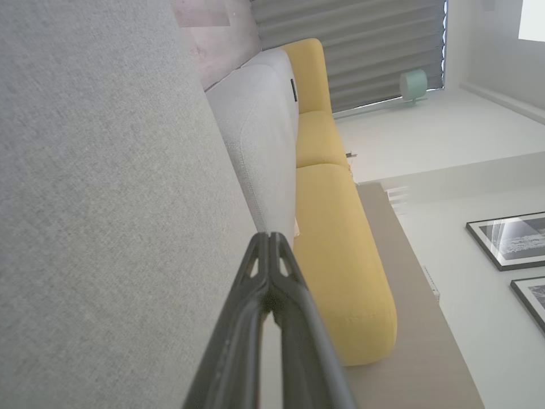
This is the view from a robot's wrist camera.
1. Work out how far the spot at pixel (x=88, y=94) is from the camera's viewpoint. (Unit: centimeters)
The camera is 16.7 cm from the spot at pixel (x=88, y=94).
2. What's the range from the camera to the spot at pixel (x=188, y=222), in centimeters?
About 24.9 cm.
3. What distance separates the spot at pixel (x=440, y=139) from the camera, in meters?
The depth is 2.357 m.
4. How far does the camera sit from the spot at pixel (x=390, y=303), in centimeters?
89.3 cm or so.
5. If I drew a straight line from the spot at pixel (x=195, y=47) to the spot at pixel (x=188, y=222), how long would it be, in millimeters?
That's roughly 1348 mm.
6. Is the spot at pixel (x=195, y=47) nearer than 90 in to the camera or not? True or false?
true
